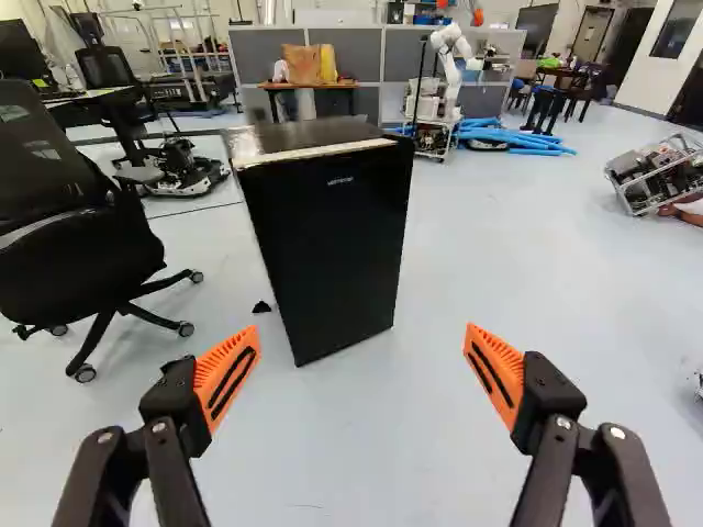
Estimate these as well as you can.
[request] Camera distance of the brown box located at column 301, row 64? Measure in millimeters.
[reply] 2339 mm
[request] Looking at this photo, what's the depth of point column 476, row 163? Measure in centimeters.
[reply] 298.6 cm
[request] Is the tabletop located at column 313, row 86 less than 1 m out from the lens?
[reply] no
